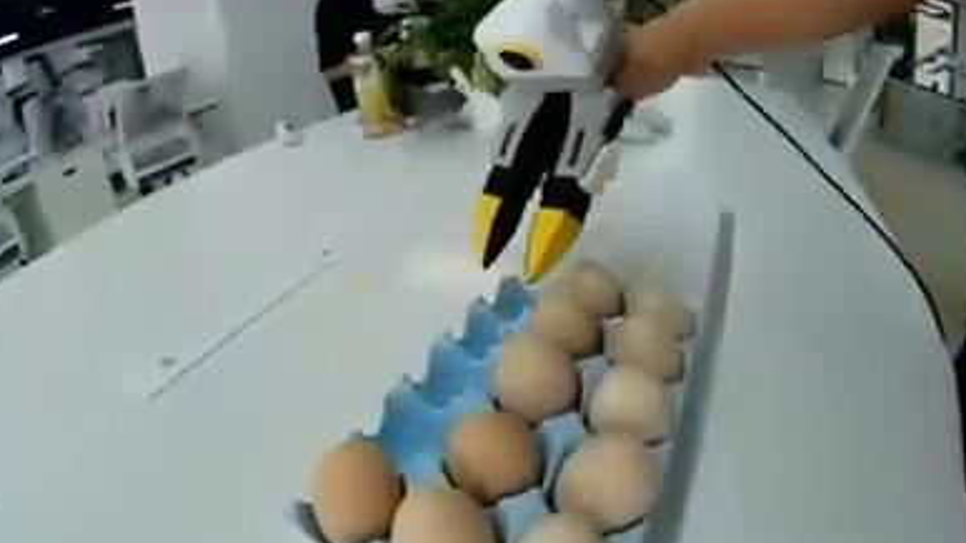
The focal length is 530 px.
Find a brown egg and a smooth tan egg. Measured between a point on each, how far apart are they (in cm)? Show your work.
Brown egg: at (441, 539), depth ≈ 17.9 cm
Smooth tan egg: at (354, 476), depth ≈ 20.7 cm
Difference in the image plane ≈ 3.8 cm
Depth difference = 20.7 - 17.9 = 2.8 cm
Straight-line distance = sqrt(difference in the image plane^2 + depth difference^2) = sqrt(3.8^2 + 2.8^2) = 4.7 cm
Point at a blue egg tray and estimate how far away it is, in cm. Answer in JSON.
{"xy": [426, 406], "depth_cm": 24.2}
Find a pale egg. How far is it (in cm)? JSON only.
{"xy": [609, 476], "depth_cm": 18.6}
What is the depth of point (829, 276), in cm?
35.6
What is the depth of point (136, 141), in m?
2.192
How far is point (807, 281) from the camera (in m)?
0.354
